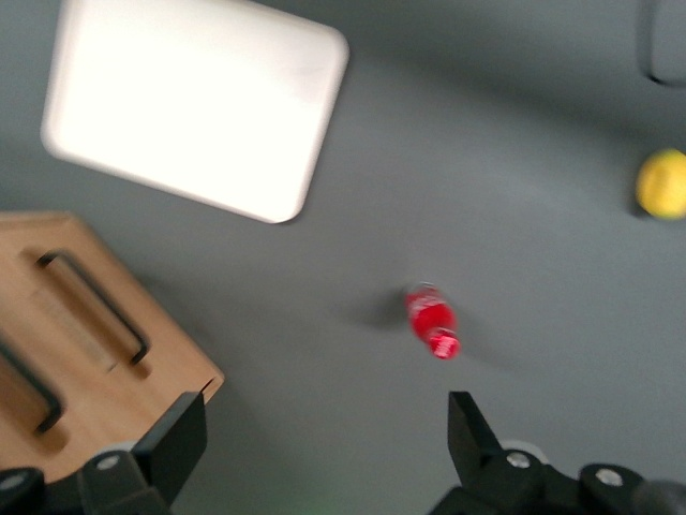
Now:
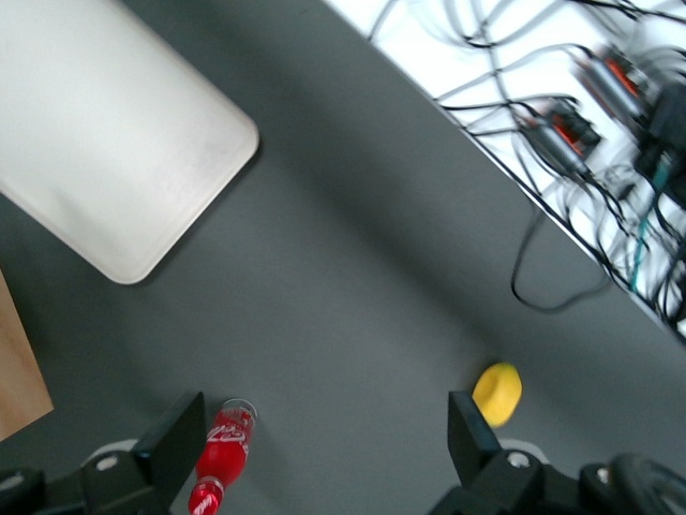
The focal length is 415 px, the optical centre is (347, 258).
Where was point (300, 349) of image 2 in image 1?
[456, 217]
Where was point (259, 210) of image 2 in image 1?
[371, 108]
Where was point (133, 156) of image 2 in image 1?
[246, 108]
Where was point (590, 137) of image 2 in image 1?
out of view
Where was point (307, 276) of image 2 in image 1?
[437, 149]
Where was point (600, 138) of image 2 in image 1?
out of view
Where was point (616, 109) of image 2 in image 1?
out of view
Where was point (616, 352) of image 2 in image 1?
out of view
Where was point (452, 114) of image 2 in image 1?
out of view
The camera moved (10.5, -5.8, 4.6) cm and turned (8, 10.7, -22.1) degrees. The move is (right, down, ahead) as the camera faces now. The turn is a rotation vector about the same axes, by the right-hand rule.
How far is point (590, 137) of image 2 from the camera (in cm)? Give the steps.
Match in image 1: out of view, so can't triangulate
Depth: about 58.5 cm
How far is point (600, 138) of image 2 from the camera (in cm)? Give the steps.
Match in image 1: out of view, so can't triangulate
Depth: about 58.5 cm
